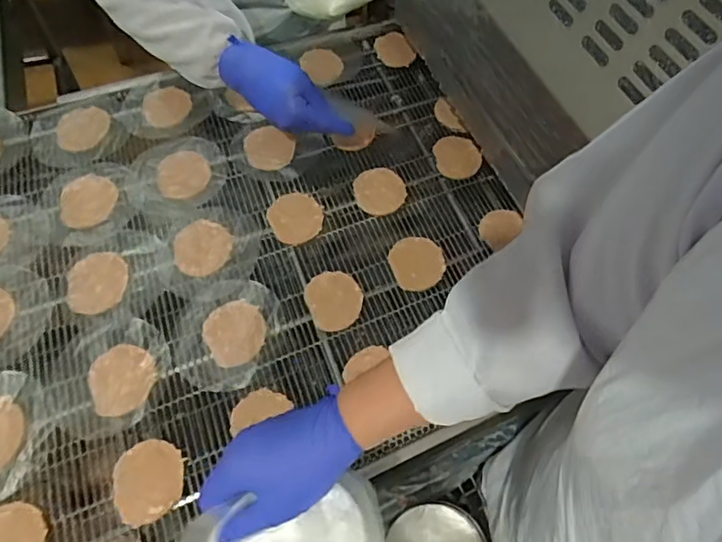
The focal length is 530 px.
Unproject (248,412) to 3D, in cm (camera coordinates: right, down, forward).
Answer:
(-10.7, 13.9, 57.7)

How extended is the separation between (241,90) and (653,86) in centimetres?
48.2

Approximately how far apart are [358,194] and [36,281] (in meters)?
0.380

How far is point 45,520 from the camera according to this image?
1.855 feet

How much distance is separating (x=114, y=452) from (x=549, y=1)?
62.5 centimetres

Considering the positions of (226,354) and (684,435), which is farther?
(226,354)

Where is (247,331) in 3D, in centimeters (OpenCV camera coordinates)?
(-11.9, 6.3, 62.4)

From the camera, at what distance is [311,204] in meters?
0.690

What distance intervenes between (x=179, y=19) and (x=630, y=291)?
619 millimetres

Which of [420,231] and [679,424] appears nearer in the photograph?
[679,424]

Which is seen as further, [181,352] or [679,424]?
[181,352]

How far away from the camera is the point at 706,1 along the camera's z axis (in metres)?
0.369

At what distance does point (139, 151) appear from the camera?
2.457ft

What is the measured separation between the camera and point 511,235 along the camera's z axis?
2.127ft

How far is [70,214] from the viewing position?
0.708 metres

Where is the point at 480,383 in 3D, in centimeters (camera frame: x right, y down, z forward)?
(9.2, 8.2, 39.8)

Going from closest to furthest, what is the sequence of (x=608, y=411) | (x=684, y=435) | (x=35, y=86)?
(x=684, y=435)
(x=608, y=411)
(x=35, y=86)

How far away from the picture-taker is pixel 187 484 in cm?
56.7

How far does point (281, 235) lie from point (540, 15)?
0.396 m

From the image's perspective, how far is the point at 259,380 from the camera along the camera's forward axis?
0.607m

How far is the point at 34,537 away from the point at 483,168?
1.986ft

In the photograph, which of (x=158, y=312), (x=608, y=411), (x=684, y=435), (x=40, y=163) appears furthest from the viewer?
(x=40, y=163)

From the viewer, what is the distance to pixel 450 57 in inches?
25.45
